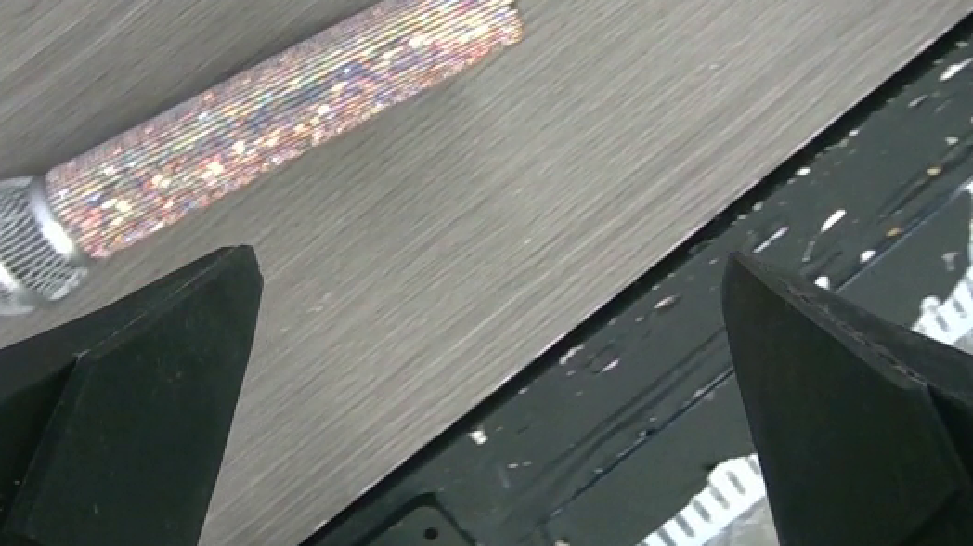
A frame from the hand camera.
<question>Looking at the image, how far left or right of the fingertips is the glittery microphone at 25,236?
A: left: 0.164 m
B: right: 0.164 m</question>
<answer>A</answer>
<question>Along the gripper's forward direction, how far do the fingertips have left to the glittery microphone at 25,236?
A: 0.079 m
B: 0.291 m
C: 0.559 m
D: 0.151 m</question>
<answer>A</answer>
